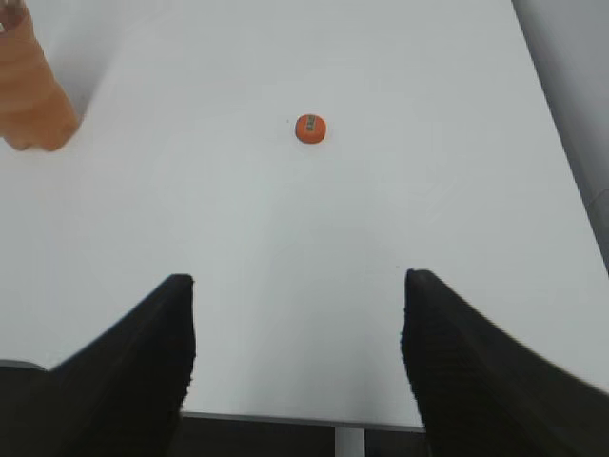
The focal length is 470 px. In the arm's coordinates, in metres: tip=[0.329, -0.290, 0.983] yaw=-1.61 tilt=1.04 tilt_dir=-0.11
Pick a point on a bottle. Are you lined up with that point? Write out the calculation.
Bottle: pixel (39, 118)
Where the gripper would land, going straight down: (259, 447)
Gap right in the image ≈ -0.193 m
Gap up in the image ≈ 0.244 m
Image right, in the arm's axes = (cos(yaw), sin(yaw)) = (cos(-1.61), sin(-1.61)) = (-0.039, -0.999)
Image up, in the arm's axes = (-sin(yaw), cos(yaw)) = (0.999, -0.039)
Move = gap right * image right + gap up * image up = -0.193 * (-0.039, -0.999) + 0.244 * (0.999, -0.039) = (0.251, 0.183) m
Goal = tip + move = (0.329, -0.290) + (0.251, 0.183) = (0.580, -0.107) m
Length of the move = sqrt(0.251^2 + 0.183^2) = 0.311 m
Lined up (within 0.02 m)? 0.311 >= 0.02, so no
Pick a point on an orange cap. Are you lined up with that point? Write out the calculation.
Orange cap: pixel (309, 126)
Where the gripper would land, going straight down: (259, 447)
Gap right in the image ≈ 0.036 m
Gap up in the image ≈ 0.267 m
Image right, in the arm's axes = (cos(yaw), sin(yaw)) = (cos(-1.61), sin(-1.61)) = (-0.039, -0.999)
Image up, in the arm's axes = (-sin(yaw), cos(yaw)) = (0.999, -0.039)
Move = gap right * image right + gap up * image up = 0.036 * (-0.039, -0.999) + 0.267 * (0.999, -0.039) = (0.265, -0.046) m
Goal = tip + move = (0.329, -0.290) + (0.265, -0.046) = (0.594, -0.336) m
Length of the move = sqrt(0.265^2 + (-0.046)^2) = 0.269 m
Lined up (within 0.02 m)? 0.269 >= 0.02, so no
